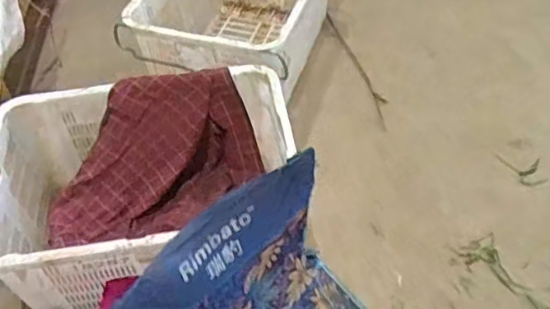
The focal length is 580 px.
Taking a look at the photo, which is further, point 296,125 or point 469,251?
point 296,125

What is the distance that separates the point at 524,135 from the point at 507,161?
98mm

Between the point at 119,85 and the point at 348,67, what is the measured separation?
752mm

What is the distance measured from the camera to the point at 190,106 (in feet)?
4.571

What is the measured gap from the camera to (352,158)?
1612 mm

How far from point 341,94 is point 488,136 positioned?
44.1 cm

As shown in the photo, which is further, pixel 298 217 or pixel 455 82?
pixel 455 82

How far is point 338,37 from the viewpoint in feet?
6.200

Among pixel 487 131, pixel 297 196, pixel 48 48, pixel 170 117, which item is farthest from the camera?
pixel 48 48

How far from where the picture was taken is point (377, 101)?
1.736m

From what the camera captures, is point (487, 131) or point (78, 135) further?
point (487, 131)

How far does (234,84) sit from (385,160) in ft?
1.613

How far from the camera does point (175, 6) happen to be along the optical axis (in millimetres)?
1739

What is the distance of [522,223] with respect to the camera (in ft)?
4.708

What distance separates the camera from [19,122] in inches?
53.55

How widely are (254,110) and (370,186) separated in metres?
0.383

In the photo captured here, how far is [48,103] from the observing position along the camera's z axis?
4.475ft

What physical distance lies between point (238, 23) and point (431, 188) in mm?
884

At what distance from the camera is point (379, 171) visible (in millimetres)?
1576

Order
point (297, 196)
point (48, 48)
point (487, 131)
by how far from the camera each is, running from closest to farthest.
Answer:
point (297, 196), point (487, 131), point (48, 48)

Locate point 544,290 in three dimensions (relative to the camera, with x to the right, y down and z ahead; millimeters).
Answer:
(624, 315, 1339)

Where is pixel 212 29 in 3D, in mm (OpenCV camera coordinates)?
(-212, -426, 1974)

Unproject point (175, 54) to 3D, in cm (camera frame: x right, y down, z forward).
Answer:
(-26.3, -26.5, 153.5)
